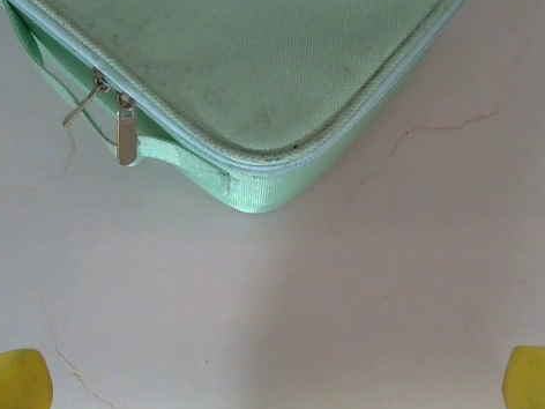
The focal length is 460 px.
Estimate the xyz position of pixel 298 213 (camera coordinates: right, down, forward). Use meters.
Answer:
(0.016, 0.005, 0.285)

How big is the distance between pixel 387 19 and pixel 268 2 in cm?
5.9

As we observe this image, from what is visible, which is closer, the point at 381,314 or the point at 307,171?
the point at 307,171

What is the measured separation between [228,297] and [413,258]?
0.385 feet

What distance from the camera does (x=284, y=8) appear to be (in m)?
0.220

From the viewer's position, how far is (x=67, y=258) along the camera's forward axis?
0.876 ft

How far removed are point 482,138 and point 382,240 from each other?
4.11 inches

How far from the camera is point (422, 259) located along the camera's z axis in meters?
0.284

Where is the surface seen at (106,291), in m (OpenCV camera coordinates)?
(-0.097, 0.051, 0.264)

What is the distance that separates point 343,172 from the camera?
0.295m

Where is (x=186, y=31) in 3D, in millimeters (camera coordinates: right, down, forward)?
(-40, -81, 212)

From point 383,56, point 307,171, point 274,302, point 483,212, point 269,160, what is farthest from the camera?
point 483,212

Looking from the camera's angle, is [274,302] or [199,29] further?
[274,302]

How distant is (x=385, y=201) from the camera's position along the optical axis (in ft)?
0.958

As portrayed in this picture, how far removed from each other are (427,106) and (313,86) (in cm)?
13.8

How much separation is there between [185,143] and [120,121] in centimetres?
3.5

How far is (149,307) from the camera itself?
0.263 m

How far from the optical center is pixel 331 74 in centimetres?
21.2

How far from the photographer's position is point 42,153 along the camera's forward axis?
0.931 ft

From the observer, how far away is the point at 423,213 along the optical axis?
292 millimetres

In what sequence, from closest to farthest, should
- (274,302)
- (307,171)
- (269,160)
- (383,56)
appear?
(269,160)
(383,56)
(307,171)
(274,302)

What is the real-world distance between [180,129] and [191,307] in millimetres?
114

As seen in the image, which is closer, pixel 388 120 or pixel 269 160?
pixel 269 160
